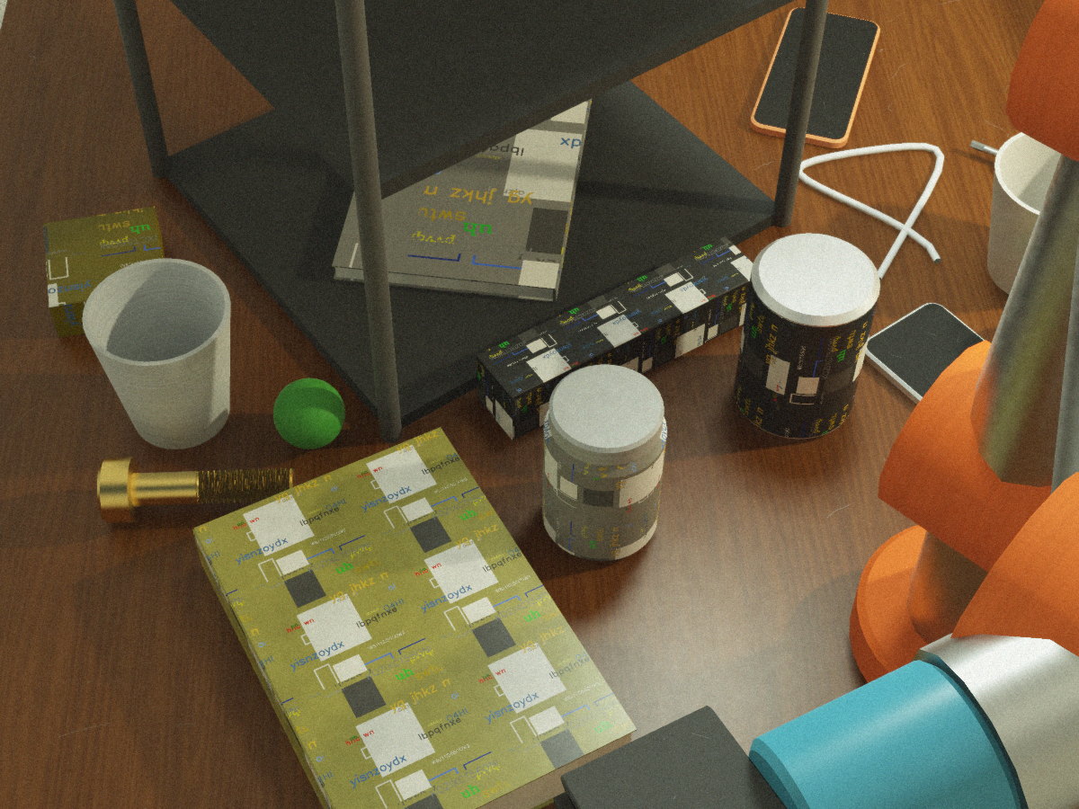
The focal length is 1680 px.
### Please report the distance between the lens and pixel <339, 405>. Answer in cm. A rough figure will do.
100 centimetres

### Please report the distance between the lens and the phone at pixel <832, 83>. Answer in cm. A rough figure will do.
123 centimetres

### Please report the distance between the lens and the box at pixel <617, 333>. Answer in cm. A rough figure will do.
102 centimetres

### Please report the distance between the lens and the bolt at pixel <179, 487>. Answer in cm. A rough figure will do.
97 centimetres

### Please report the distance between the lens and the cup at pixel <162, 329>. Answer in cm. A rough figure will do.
102 centimetres

